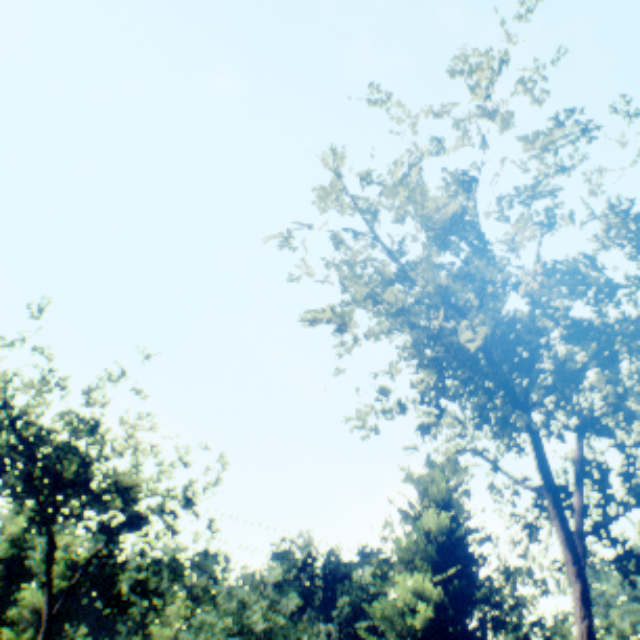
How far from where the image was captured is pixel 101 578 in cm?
4182

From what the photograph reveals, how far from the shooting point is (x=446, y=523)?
31605mm

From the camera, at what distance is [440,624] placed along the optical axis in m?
29.0

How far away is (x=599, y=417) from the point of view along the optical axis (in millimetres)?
24383

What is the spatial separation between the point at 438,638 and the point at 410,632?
1178 millimetres

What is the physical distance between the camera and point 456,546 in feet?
102

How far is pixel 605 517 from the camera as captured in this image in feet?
71.3

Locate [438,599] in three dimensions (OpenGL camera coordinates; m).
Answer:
(5.41, -11.82, -29.69)

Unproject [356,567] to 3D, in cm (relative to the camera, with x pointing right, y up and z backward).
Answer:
(523, -2800, -8080)

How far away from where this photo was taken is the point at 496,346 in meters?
21.7

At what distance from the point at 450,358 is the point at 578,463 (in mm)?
5579

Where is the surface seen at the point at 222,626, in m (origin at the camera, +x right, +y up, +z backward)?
(-8.76, -30.73, -74.93)

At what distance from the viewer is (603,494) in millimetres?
19548

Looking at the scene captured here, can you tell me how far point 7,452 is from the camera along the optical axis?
42369 millimetres
